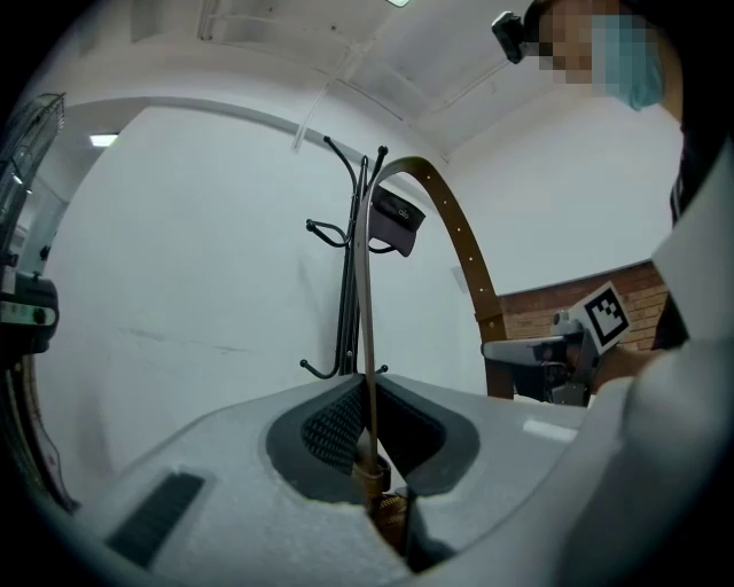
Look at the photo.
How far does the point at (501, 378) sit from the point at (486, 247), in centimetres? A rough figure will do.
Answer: 146cm
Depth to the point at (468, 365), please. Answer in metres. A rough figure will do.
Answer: 1.19m
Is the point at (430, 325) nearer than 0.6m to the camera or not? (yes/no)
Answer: No
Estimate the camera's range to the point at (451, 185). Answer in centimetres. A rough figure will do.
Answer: 163cm
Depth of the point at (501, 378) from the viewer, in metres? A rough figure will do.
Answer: 0.18m
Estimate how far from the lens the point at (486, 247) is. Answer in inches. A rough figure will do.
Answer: 50in
